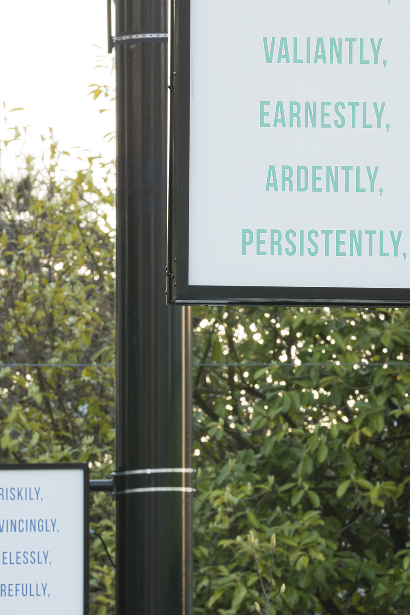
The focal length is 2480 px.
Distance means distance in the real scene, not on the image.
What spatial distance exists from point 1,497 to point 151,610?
2677 mm

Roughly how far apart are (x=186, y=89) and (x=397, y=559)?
45.5 feet

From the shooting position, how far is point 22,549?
12.4m

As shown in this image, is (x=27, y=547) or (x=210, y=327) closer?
(x=27, y=547)

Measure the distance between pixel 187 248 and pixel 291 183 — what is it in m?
0.29

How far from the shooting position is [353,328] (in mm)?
19450

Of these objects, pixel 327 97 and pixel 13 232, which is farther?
pixel 13 232

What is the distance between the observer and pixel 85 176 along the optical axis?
21436mm

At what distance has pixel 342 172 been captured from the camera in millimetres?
5618

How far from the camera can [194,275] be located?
18.3ft

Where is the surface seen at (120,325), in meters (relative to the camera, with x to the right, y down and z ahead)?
(-0.35, 0.08, 10.40)

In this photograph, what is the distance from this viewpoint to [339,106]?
5.63 metres

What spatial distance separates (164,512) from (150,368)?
60 cm

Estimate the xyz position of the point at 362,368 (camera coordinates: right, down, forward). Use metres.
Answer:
(1.22, 0.47, 19.26)

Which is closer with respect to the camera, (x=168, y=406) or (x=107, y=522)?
(x=168, y=406)

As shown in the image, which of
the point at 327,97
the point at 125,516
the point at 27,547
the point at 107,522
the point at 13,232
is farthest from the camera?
the point at 13,232

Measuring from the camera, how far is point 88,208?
21.7 m

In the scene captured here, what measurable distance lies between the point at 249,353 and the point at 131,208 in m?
9.96

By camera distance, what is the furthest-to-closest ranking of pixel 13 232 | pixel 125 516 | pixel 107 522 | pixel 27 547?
1. pixel 13 232
2. pixel 107 522
3. pixel 27 547
4. pixel 125 516

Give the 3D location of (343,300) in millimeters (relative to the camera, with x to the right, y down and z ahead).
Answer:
(311, -16, 5563)

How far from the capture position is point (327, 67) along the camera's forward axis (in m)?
5.62

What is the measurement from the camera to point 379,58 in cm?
567

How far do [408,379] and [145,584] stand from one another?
8.87 meters
